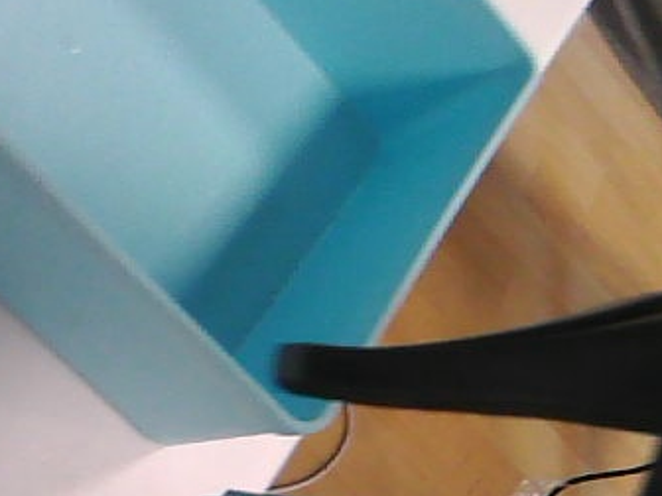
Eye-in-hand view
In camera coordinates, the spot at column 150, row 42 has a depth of 45.3 centimetres.
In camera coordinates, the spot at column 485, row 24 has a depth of 44.9 centimetres.
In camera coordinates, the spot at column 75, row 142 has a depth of 41.5 centimetres.
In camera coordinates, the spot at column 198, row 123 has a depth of 45.8 centimetres.
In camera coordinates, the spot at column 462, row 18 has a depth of 45.4 centimetres.
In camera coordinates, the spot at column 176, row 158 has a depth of 44.5 centimetres.
